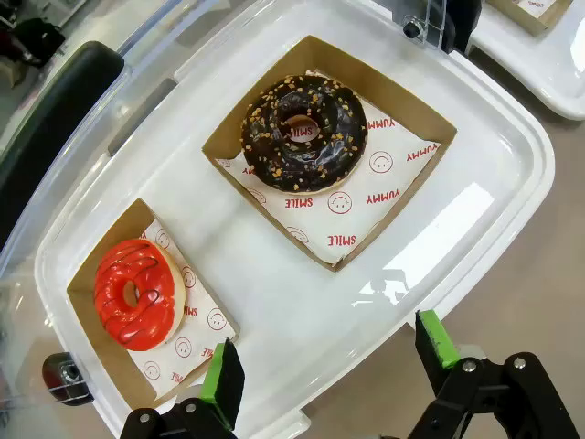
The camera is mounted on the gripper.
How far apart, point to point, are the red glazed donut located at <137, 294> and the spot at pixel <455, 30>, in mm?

319

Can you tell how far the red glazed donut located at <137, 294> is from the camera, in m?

0.249

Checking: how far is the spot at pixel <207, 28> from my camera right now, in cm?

28.3

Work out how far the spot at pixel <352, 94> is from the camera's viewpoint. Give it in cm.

22.3

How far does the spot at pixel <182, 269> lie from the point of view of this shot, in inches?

10.2

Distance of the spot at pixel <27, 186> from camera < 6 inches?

Yes

